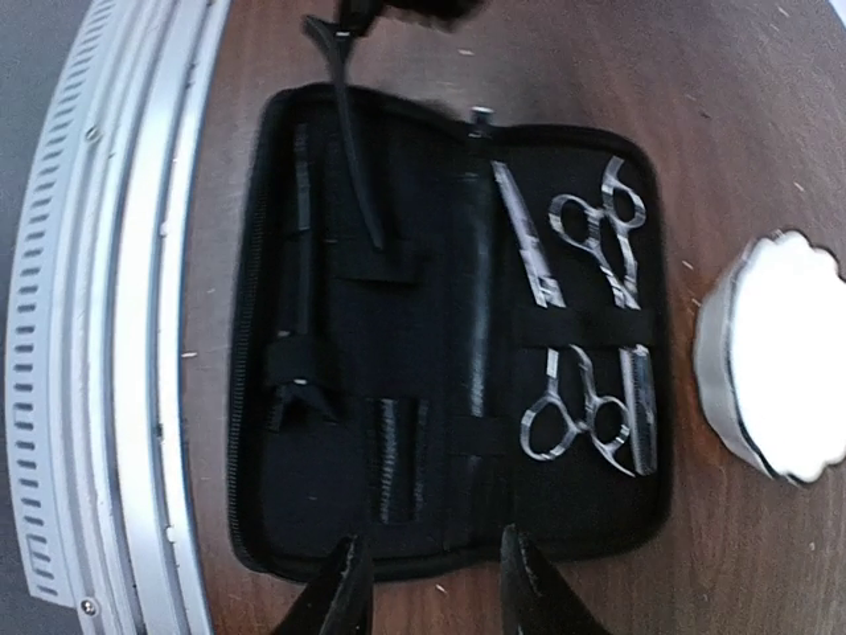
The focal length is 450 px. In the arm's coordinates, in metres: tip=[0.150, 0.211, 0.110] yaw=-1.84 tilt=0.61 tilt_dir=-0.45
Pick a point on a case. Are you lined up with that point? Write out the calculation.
Case: pixel (424, 344)
Where the gripper would land if it went straight down: (411, 485)
Error right in the image ≈ 0.007 m
Error up in the image ≈ 0.060 m
Image right, in the arm's axes = (cos(yaw), sin(yaw)) = (cos(-1.84), sin(-1.84)) = (-0.266, -0.964)
Image up, in the arm's axes = (-sin(yaw), cos(yaw)) = (0.964, -0.266)
Move = error right · image right + error up · image up = 0.007 · (-0.266, -0.964) + 0.060 · (0.964, -0.266) = (0.056, -0.023) m
New position = tip + move = (0.150, 0.211) + (0.056, -0.023) = (0.206, 0.188) m
Length of the move = √(0.056² + (-0.023)²) = 0.061 m
Lined up (within 0.02 m)? 0.061 ≥ 0.02, so no
